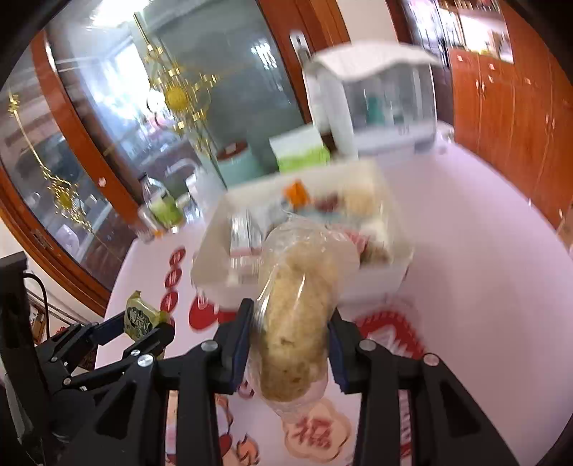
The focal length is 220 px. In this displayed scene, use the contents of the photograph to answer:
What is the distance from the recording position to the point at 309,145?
0.50m

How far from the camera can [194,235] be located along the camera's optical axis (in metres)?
0.54

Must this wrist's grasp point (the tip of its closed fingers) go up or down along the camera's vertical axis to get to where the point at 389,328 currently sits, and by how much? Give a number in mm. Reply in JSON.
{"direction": "down", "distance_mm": 72}

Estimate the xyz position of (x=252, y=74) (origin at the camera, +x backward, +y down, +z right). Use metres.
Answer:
(-0.430, -0.443, -0.090)

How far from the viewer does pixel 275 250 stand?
13.0cm

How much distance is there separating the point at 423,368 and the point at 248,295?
25.8cm

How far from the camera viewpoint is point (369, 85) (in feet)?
1.09

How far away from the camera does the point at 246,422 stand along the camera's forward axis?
22.2 cm

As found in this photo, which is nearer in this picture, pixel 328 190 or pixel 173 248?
pixel 328 190

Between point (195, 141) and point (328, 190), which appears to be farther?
point (195, 141)

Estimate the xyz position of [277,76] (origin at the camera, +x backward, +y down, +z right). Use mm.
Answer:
(-446, -443, -25)

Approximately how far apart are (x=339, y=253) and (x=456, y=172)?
493mm

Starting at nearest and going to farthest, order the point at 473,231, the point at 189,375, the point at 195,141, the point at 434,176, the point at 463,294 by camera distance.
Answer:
the point at 189,375
the point at 463,294
the point at 473,231
the point at 434,176
the point at 195,141

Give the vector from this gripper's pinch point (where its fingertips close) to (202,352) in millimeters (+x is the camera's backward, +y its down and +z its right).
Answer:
(56, 4, -34)

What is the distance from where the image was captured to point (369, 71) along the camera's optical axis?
0.922 ft

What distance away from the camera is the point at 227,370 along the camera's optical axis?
0.229 ft

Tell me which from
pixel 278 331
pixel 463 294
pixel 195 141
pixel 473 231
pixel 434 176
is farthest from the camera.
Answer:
pixel 195 141

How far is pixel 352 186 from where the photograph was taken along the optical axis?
1.357 feet

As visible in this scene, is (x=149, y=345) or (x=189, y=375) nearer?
(x=189, y=375)

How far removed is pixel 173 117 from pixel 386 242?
59.5 centimetres

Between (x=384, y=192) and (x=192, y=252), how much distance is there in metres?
0.43

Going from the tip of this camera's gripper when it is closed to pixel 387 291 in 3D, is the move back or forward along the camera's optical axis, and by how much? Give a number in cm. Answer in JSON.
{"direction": "forward", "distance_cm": 14.7}

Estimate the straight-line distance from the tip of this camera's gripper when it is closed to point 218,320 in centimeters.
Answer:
26.3

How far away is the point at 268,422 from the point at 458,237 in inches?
16.17

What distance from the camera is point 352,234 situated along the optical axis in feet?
1.02

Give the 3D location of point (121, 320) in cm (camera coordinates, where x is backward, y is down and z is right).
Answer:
(-15.1, 6.8, -15.3)

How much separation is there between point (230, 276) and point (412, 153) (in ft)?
1.67
